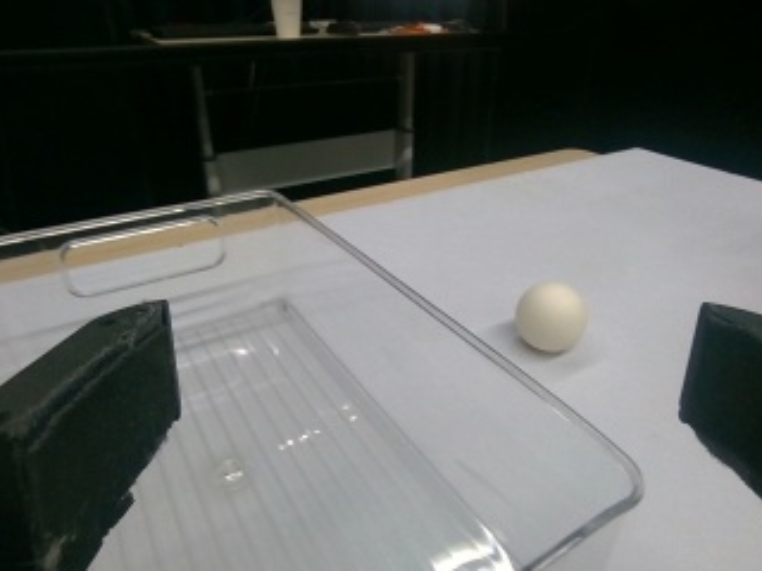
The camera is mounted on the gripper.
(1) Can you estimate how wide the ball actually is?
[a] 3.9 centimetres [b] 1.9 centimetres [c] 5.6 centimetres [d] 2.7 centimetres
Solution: a
